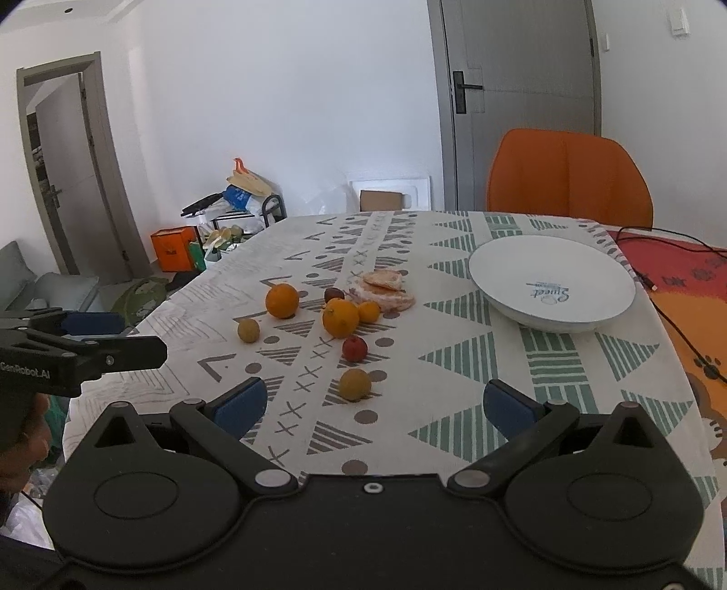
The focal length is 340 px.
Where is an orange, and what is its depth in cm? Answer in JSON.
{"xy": [281, 302], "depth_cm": 38.2}
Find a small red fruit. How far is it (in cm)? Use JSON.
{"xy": [354, 347], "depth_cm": 31.3}
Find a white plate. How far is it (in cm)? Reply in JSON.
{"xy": [549, 283], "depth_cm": 38.2}
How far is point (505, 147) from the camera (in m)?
0.756
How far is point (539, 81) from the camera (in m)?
1.298
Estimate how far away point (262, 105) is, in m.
1.723
